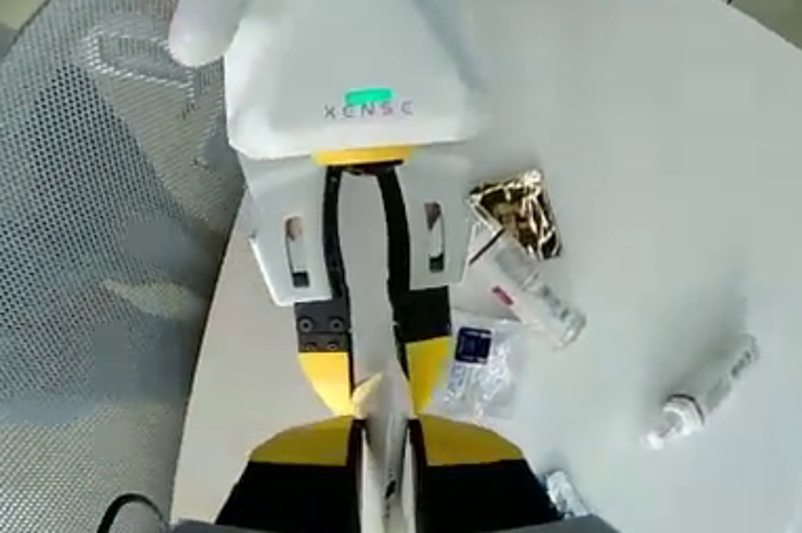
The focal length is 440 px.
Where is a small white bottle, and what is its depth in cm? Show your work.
Pixel: (511, 269)
Endpoints: (501, 301), (538, 264)
Size in pixels = sqrt((538 - 501)^2 + (301 - 264)^2) = 52 px
Real size ≈ 3.2 cm
Distance = focal length * real size / size in pixels = 440 * 3.2 / 52 = 27.1 cm
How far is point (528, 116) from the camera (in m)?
0.318
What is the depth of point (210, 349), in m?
0.267
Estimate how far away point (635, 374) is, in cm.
26.7
